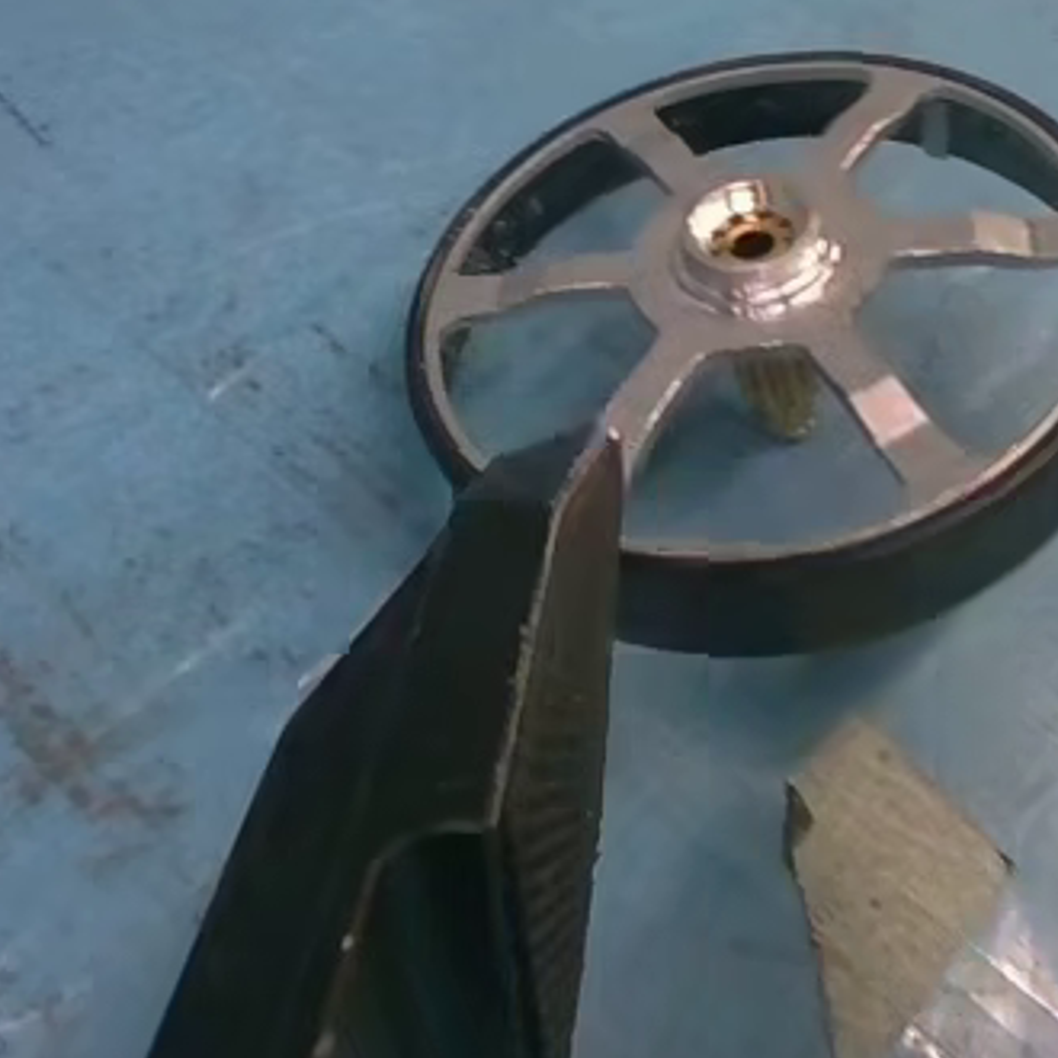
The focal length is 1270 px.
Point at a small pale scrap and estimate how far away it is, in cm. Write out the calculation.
Position in the image: (896, 876)
Edge pixels: (786, 837), (938, 984)
Apparent size = √((938 − 786)² + (984 − 837)²) = 211 px
Real size ≈ 2.1 cm
Distance from the camera = focal length × real size ÷ apparent size = 1270 × 2.1 ÷ 211 = 12.6 cm
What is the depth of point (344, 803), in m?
0.063
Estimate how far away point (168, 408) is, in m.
0.157
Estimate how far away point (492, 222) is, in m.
0.159
